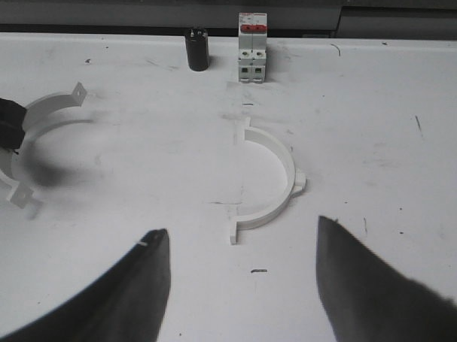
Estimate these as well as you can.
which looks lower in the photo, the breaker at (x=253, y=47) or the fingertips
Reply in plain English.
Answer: The fingertips are lower in the photo.
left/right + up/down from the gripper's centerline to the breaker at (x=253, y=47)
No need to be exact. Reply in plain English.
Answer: Roughly 13 mm to the right and 31 mm up.
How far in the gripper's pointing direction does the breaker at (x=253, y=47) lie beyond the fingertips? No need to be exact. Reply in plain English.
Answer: 385 mm more.
